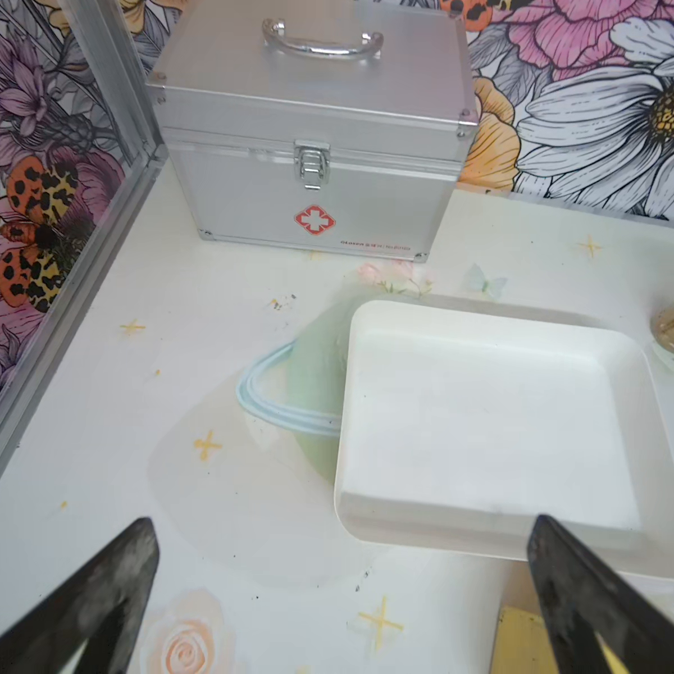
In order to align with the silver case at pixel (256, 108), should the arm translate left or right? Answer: Left, I think.
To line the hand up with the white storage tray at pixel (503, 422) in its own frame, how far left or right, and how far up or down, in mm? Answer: It's 143 millimetres right and 143 millimetres down in the gripper's frame.
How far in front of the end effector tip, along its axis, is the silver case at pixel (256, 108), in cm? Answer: 26.7 centimetres more.
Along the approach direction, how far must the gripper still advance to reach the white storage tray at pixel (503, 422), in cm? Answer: Roughly 21.1 centimetres ahead of the tips.
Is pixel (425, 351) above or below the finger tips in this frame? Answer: Pixel (425, 351) appears above the finger tips in the frame.
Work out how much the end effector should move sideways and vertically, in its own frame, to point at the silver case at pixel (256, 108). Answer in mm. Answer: The sideways and vertical offset from the gripper's axis to the silver case at pixel (256, 108) is 71 millimetres left and 97 millimetres up.
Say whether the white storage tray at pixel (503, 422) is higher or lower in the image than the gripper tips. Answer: In the image, the white storage tray at pixel (503, 422) appears higher than the gripper tips.
